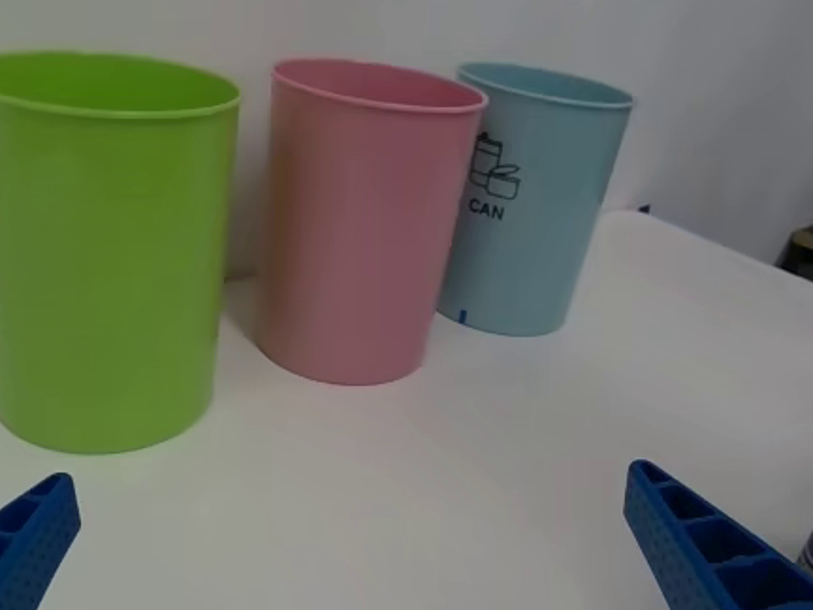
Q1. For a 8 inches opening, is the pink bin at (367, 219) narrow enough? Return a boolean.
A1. true

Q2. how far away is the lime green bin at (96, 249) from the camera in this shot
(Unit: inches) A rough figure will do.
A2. 16 inches

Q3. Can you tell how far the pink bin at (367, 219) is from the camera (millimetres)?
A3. 492 millimetres

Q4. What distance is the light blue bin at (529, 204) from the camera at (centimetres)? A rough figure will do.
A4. 60 centimetres

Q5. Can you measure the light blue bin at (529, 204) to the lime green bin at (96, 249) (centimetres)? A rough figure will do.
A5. 35 centimetres

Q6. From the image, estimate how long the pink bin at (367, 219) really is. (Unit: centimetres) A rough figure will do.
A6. 26 centimetres

